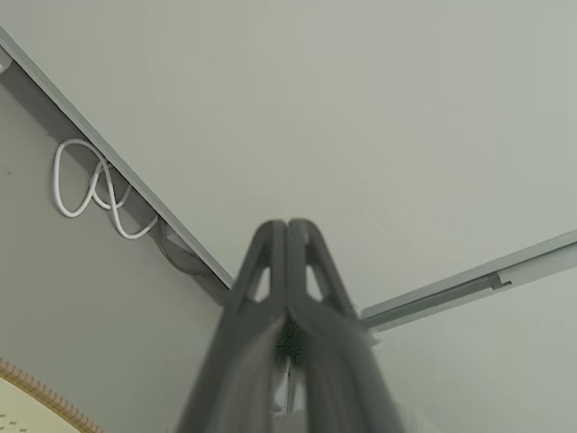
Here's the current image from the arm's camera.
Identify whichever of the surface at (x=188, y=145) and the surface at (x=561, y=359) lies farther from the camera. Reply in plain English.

The surface at (x=561, y=359).

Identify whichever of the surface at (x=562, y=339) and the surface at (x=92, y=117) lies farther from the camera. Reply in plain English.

The surface at (x=562, y=339).

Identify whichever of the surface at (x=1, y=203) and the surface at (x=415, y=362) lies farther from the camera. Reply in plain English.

The surface at (x=415, y=362).

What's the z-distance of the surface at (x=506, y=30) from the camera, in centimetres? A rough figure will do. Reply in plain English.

I'd say 64 centimeters.

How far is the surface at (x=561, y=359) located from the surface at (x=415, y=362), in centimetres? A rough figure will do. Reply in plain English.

Best guess: 29 centimeters.

